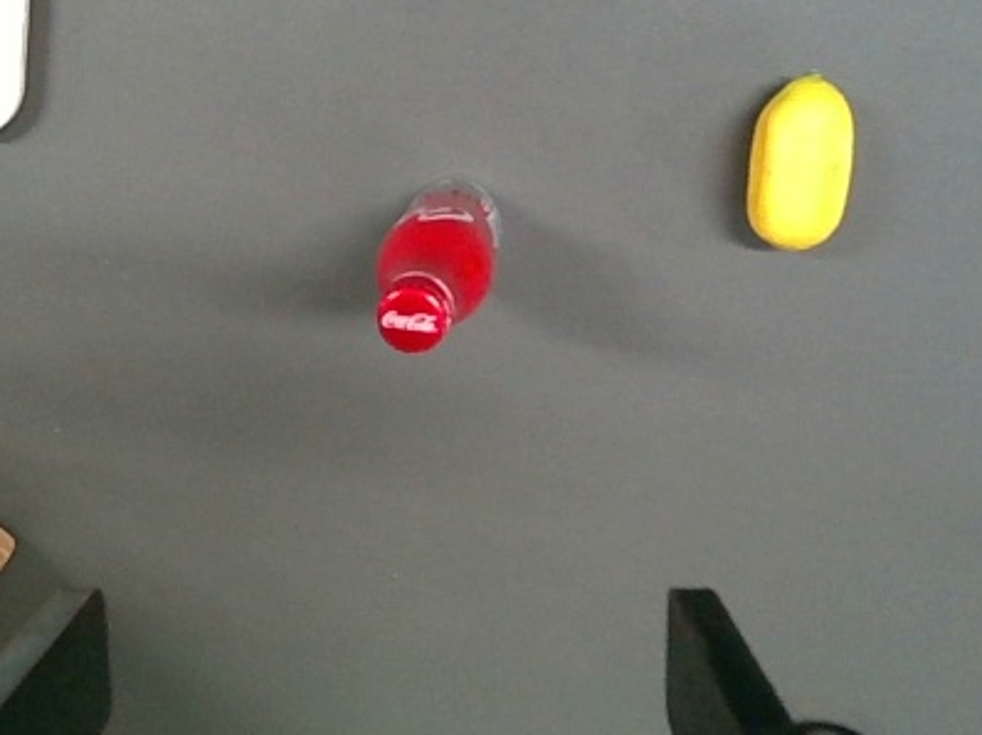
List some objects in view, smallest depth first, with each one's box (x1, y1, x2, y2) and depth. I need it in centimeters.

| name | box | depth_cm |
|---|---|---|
| red coca-cola bottle | [378, 178, 501, 353] | 37.7 |
| yellow corn toy | [748, 74, 854, 249] | 45.4 |

